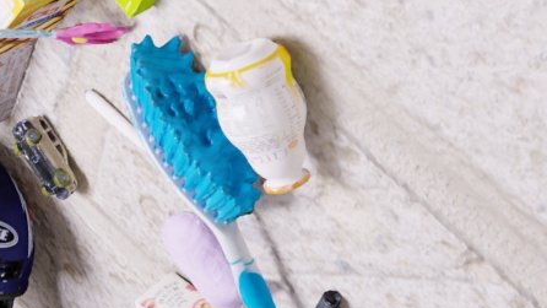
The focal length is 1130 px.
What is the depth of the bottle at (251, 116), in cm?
80.9
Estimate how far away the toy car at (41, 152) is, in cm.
112.8
